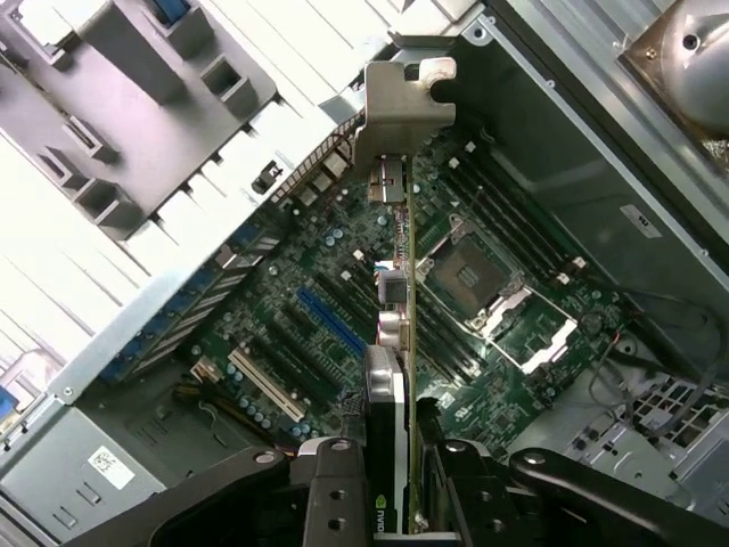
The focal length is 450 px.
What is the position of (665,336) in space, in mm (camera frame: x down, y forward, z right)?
(54, 418, 285)

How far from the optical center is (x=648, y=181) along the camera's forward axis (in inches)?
10.40

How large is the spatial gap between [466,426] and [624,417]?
0.495ft

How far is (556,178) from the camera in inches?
13.82

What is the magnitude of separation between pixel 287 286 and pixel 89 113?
0.240m

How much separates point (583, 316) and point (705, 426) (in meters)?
0.125

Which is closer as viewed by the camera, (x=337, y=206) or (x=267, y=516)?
(x=267, y=516)

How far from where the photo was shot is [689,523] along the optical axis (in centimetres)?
7.7

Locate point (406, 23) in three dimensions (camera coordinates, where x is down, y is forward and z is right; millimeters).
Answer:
(-147, 255, 25)

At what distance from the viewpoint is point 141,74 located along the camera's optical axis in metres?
0.353

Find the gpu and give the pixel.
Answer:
(394, 342)

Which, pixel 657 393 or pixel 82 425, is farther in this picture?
pixel 657 393

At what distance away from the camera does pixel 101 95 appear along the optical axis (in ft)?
1.320

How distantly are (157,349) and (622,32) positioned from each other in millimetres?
505

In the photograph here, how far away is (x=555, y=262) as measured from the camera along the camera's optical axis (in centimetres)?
41.0

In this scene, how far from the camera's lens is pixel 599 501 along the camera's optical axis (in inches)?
3.33

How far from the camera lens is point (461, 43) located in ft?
0.863

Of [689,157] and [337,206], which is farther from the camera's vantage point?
[689,157]
